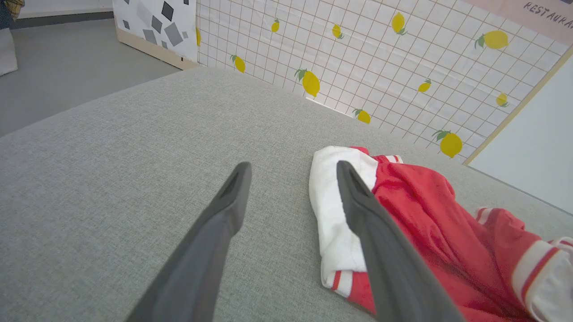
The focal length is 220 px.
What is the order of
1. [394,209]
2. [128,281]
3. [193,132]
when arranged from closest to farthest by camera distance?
[128,281]
[394,209]
[193,132]

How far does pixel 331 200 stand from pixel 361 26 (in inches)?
29.46

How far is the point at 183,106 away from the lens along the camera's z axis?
29.7 centimetres

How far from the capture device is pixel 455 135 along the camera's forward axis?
79.1cm

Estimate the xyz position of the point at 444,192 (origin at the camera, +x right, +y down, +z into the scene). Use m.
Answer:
(0.155, 0.040, 0.208)

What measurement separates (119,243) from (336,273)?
0.156 m

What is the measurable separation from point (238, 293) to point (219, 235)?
10.1cm

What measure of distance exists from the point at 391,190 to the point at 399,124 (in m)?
0.736

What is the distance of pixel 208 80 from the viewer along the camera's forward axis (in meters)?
0.379

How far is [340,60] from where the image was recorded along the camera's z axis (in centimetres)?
81.3

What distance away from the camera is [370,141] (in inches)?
13.61

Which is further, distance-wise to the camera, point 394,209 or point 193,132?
point 193,132

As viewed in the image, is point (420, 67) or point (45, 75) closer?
point (420, 67)

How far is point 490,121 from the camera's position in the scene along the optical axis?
72.6 centimetres

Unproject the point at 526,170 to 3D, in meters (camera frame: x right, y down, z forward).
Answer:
(1.070, 0.082, 0.912)

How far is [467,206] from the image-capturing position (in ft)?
0.887

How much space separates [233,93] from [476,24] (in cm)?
75.5

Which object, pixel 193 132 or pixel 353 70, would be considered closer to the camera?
pixel 193 132

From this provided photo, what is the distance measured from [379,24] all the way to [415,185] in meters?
0.698

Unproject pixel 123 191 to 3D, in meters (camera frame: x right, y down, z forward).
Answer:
(-0.136, 0.033, 0.180)

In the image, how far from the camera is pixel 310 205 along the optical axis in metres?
0.212

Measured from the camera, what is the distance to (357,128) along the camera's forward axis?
37.3 cm

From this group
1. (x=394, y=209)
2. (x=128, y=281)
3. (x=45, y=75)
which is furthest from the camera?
(x=45, y=75)
